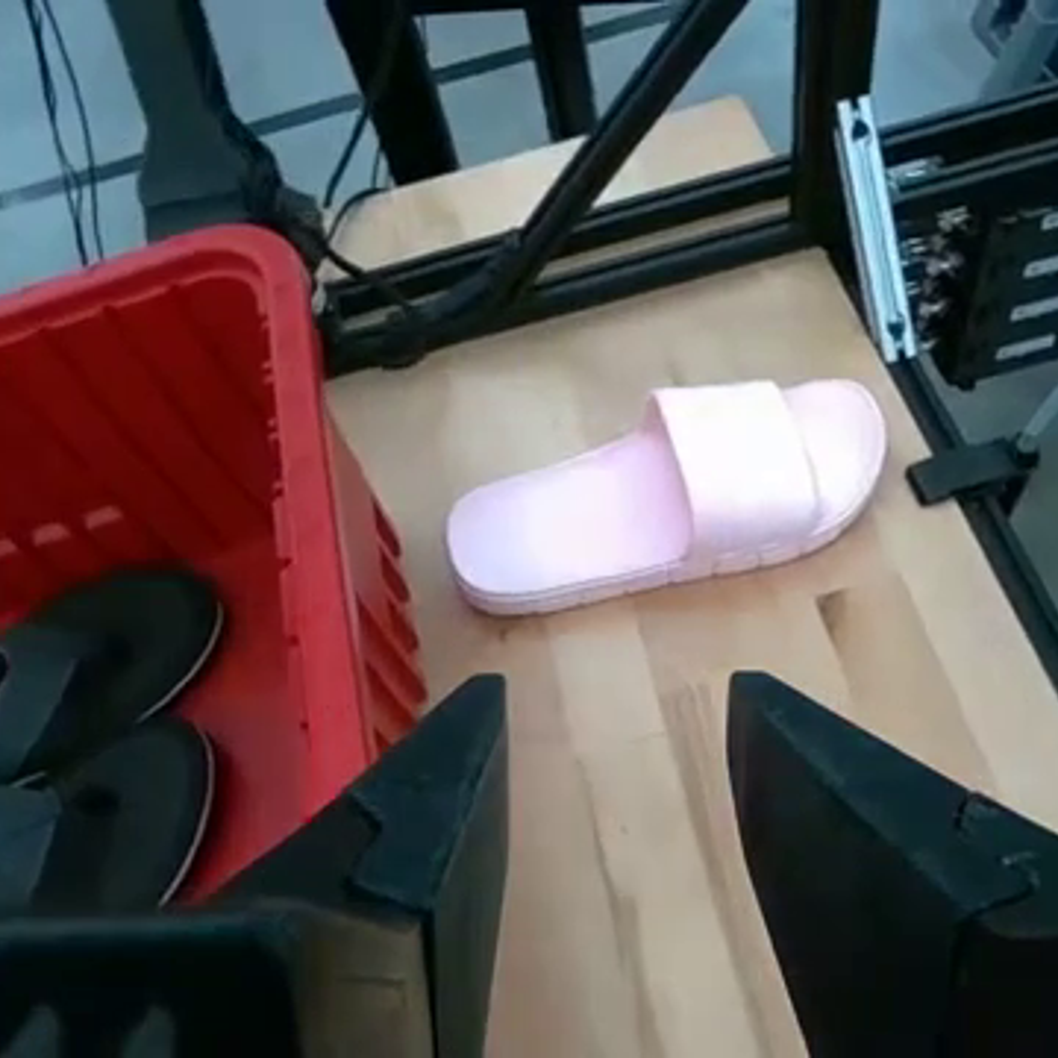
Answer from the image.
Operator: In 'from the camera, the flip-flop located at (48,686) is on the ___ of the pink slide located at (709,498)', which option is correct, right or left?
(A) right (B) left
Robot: (B) left
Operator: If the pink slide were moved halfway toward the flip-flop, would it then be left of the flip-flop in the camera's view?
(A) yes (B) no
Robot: (B) no
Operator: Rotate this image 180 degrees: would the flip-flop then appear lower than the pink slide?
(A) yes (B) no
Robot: (B) no
